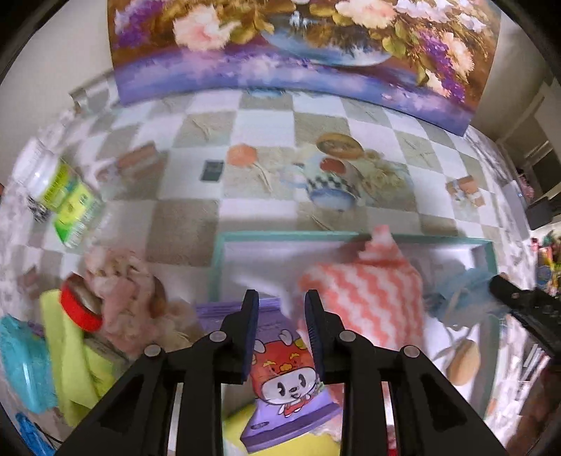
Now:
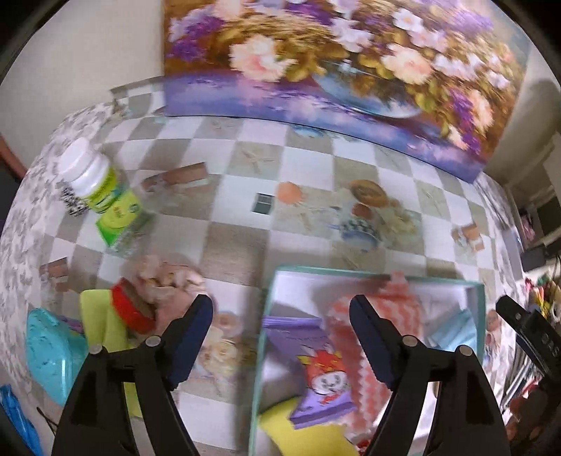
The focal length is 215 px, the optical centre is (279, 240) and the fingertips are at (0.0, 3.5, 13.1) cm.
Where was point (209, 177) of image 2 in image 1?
[157, 155]
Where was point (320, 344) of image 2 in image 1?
[276, 333]
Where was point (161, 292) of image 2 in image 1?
[107, 283]
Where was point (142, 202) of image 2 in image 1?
[94, 193]
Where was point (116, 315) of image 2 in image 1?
[66, 314]
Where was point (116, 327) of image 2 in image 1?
[71, 327]
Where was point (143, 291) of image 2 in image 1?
[92, 285]
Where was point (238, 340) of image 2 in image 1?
[191, 332]
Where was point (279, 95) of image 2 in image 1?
[229, 61]
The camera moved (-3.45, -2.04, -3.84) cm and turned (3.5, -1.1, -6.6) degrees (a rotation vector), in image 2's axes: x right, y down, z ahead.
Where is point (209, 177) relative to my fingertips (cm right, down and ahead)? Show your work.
In image 1: (157, 155)
Lens distortion: too large to triangulate
Depth ≈ 24.3 cm
Right of the camera ≈ -8.5 cm
Down from the camera ≈ -7.7 cm
From the fingertips = (right, down, depth) - fingertips = (-8.5, -7.7, 24.3) - (0.0, 3.5, 13.1) = (-8.5, -11.2, 11.2) cm
Between the fingers? no
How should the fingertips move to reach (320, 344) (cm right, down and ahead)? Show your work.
In image 1: (276, 333)
Lens distortion: too large to triangulate
Depth ≈ 15.1 cm
Right of the camera ≈ 3.2 cm
Down from the camera ≈ 8.0 cm
From the fingertips = (right, down, depth) - fingertips = (3.2, 8.0, 15.1) - (0.0, 3.5, 13.1) = (3.2, 4.5, 2.0) cm
Between the fingers? no
